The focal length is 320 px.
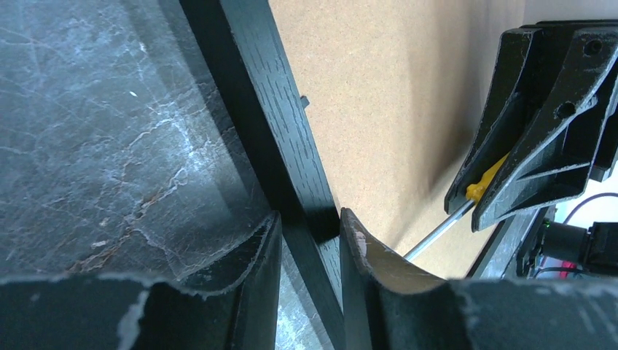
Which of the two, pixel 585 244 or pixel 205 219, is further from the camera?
pixel 585 244

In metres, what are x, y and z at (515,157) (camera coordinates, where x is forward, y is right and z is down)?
(0.187, 0.121, -0.011)

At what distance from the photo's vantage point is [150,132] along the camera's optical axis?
10.9cm

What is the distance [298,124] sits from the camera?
12.8 cm

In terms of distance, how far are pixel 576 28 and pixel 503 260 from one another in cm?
35.0

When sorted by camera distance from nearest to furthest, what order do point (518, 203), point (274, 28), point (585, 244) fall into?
point (274, 28) < point (518, 203) < point (585, 244)

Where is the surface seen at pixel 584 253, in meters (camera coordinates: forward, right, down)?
(0.490, 0.424, 0.122)

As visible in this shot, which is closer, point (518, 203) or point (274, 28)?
point (274, 28)

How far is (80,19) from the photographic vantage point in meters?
0.092

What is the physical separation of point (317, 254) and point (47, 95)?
0.115 meters

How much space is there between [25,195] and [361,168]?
0.493ft

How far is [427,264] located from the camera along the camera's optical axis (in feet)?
0.831

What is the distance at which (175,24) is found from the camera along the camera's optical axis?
0.109m

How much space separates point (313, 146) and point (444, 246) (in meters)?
0.189

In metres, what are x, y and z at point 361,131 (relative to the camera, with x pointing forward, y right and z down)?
(0.184, 0.028, -0.026)

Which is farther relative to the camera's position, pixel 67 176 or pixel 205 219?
pixel 205 219

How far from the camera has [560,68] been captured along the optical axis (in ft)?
0.617

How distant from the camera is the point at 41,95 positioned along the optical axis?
8.9 centimetres

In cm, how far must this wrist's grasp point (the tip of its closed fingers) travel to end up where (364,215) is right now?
6.0

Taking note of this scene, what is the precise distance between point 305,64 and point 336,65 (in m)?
0.021

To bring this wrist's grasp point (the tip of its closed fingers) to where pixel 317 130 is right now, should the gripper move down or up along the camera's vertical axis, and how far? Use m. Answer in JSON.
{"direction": "up", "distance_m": 0.042}

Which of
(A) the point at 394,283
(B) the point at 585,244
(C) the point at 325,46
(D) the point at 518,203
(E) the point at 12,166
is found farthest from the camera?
(B) the point at 585,244

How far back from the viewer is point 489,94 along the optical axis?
21.0 cm

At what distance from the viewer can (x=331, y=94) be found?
0.164 meters

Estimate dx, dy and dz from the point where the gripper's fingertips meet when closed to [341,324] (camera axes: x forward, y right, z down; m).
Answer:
(0.025, 0.017, 0.064)

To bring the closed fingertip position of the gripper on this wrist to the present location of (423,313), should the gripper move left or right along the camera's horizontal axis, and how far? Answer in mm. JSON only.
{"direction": "right", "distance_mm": 16}

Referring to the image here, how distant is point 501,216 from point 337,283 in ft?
0.384
